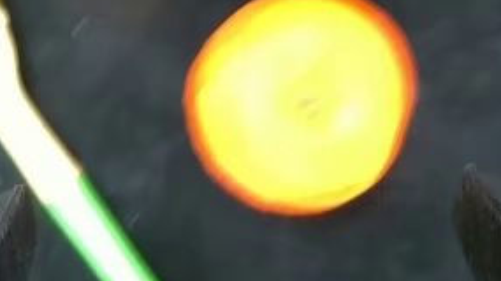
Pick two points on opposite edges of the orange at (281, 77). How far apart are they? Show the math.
Real span ~ 7.2 cm
Endpoints: (225, 21), (381, 177)
Apparent span = sqrt((381 - 225)**2 + (177 - 21)**2) = 221 px
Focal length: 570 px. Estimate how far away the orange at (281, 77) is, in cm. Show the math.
Depth = focal length * real span / apparent span = 570 * 7.2 / 221 = 18.6 cm
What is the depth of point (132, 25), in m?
0.214
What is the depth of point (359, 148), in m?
0.181
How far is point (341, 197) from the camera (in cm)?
19.1
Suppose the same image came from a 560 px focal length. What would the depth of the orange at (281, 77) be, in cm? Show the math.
Depth = focal length * real span / apparent span = 560 * 7.2 / 221 = 18.2 cm
